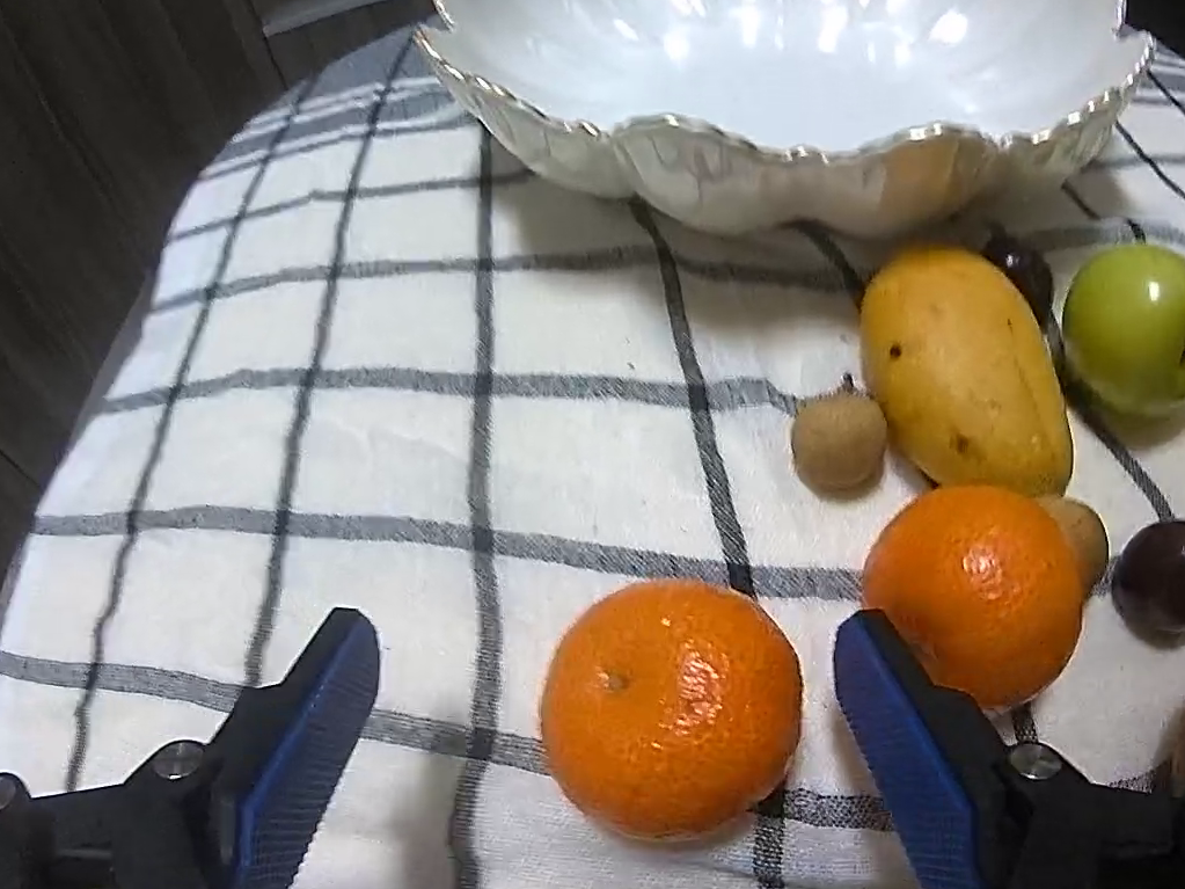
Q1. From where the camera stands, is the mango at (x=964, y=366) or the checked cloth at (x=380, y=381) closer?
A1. the mango

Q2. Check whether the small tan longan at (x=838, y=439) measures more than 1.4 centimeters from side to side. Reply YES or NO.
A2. YES

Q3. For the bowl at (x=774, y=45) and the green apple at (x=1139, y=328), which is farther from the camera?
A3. the bowl

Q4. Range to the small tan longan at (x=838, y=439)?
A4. around 15.6 centimeters

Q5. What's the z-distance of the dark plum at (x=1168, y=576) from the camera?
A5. around 11.7 centimeters

